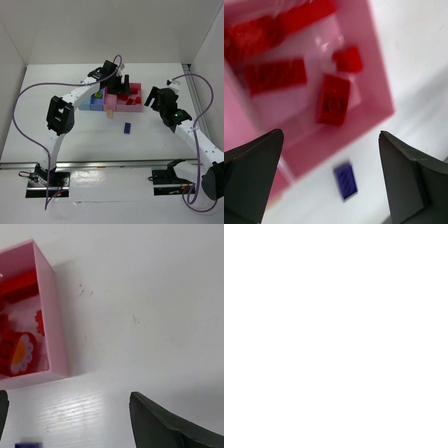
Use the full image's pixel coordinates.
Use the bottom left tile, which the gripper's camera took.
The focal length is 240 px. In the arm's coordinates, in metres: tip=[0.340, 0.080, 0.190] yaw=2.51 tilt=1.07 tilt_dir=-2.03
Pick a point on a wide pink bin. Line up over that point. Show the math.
Wide pink bin: pixel (53, 313)
Going straight down, the gripper lands at: (113, 403)
Error right in the picture ~ -0.069 m
Error up in the picture ~ 0.114 m
Picture right, in the arm's axes = (cos(yaw), sin(yaw)) = (cos(2.51), sin(2.51)) = (-0.807, 0.590)
Picture up, in the arm's axes = (-sin(yaw), cos(yaw)) = (-0.590, -0.807)
Move = error right * picture right + error up * picture up = -0.069 * (-0.807, 0.590) + 0.114 * (-0.590, -0.807) = (-0.012, -0.133) m
Target = tip + move = (0.340, 0.080) + (-0.012, -0.133) = (0.328, -0.053) m
Distance to move = sqrt((-0.012)**2 + (-0.133)**2) = 0.134 m
Already lined up (within 0.02 m)? 0.134 >= 0.02, so no
